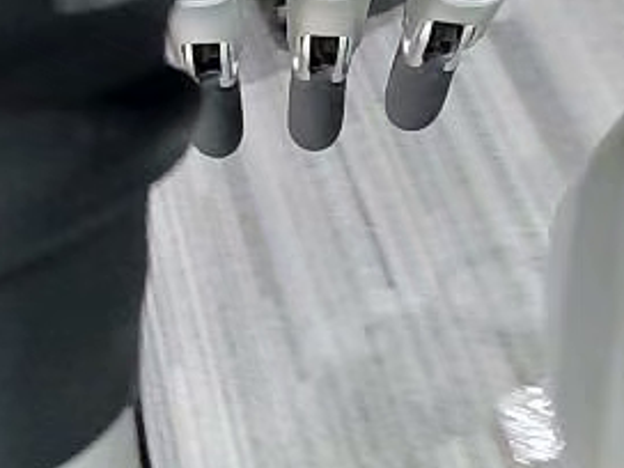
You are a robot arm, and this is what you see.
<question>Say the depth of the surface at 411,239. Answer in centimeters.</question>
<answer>Maybe 67.8 centimeters.</answer>
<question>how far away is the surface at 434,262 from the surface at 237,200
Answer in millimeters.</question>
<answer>Around 258 millimeters, point to point.</answer>
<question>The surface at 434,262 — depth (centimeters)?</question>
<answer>Looks like 66.1 centimeters.</answer>
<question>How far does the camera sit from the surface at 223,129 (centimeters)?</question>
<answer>Estimated at 15.5 centimeters.</answer>
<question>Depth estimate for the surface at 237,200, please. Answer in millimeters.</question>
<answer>Estimated at 807 millimeters.</answer>
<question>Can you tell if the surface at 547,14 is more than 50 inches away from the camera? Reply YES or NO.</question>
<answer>NO</answer>
